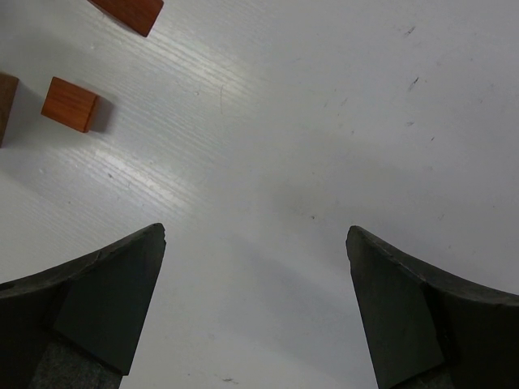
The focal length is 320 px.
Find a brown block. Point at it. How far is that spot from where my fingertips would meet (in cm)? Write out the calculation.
Where the fingertips would meet: at (254, 232), depth ≈ 14.9 cm
Brown block: at (70, 104), depth ≈ 22.9 cm
Ahead = object depth - fingertip depth = 22.9 - 14.9 = 8.0 cm
Right of the fingertips ≈ -13.7 cm
Down from the fingertips ≈ -8.2 cm
Distance = √(ahead² + right² + down²) = √(8.0² + (-13.7)² + (-8.2)²) = 17.9 cm
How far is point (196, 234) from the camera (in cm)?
25.3
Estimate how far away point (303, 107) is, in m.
0.237
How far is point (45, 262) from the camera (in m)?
0.264
